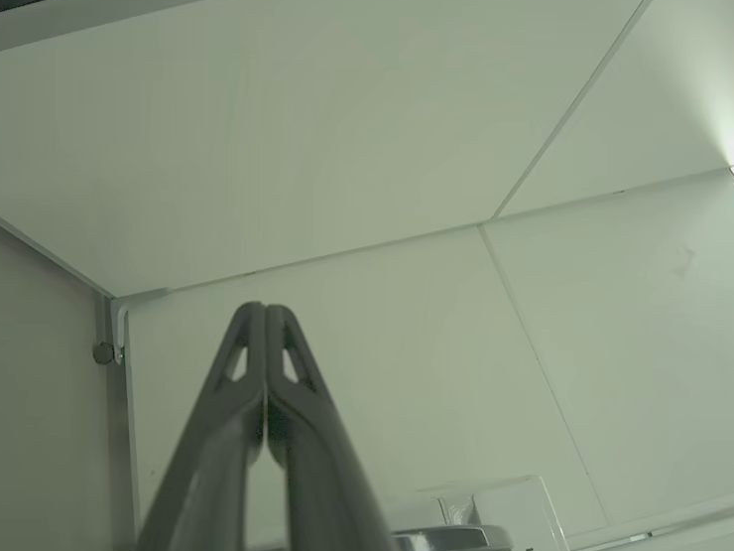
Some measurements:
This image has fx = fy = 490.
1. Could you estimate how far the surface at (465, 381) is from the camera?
1.039 m.
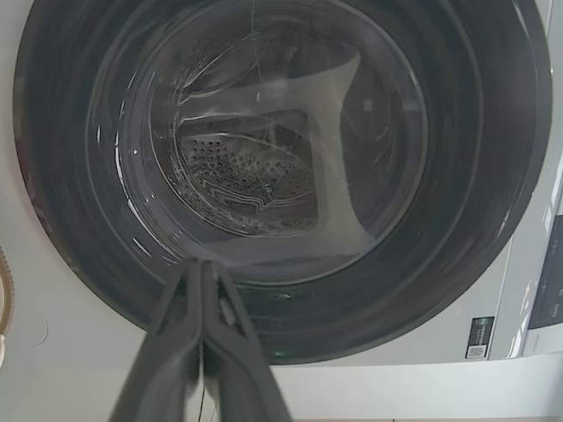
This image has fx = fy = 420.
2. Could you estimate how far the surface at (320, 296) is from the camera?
0.444 m.
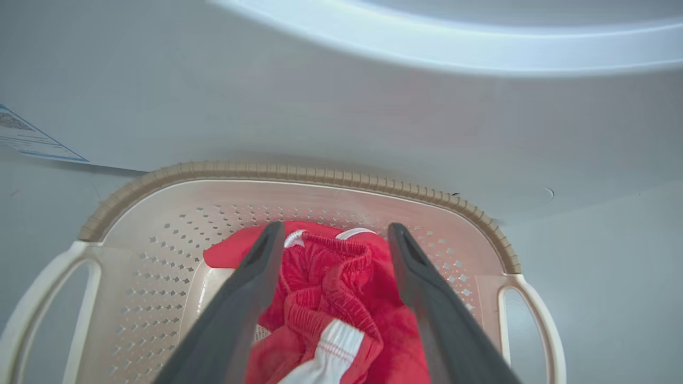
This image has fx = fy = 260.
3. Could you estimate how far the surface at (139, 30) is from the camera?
0.104 m.
